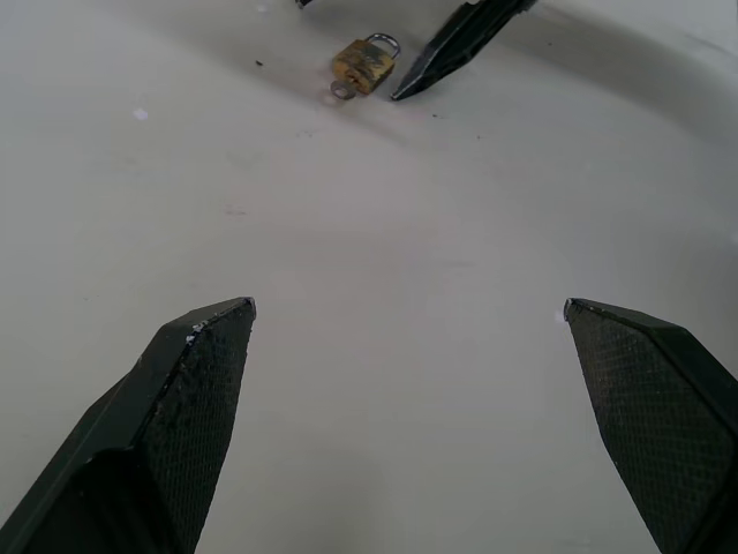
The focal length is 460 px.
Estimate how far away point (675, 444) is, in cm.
6.6
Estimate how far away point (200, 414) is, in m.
0.071
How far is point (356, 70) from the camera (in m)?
0.209
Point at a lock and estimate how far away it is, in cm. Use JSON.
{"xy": [363, 66], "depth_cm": 20.9}
